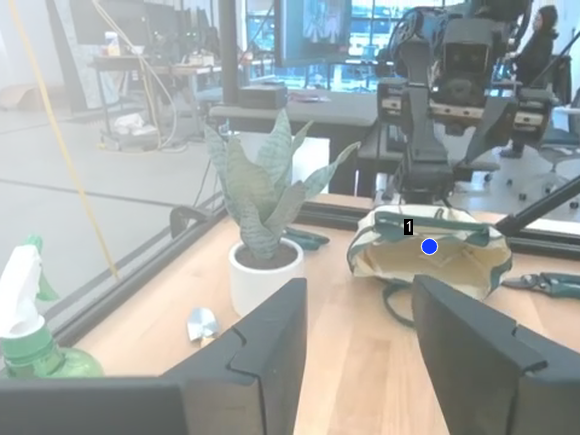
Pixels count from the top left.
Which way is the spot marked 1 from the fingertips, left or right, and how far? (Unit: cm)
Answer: 13.5 cm right
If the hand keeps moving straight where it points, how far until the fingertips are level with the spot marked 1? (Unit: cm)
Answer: 39.0 cm
